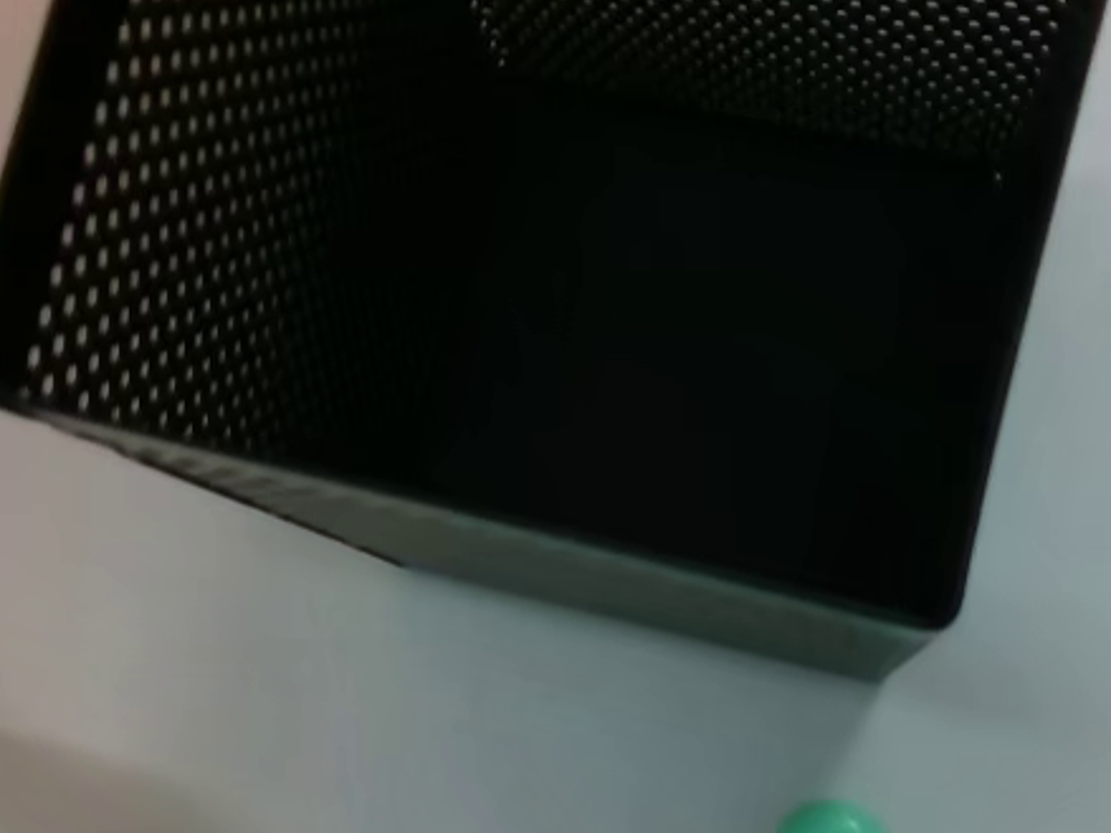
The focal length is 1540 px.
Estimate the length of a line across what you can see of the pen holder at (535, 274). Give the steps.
True span ≈ 7.5 cm
Opposite edges: (29, 79), (1022, 320)
Apparent span = √((1022 - 29)² + (320 - 79)²) = 1022 px
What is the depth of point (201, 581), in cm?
22.4
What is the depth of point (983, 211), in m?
0.211
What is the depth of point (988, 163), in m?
0.208
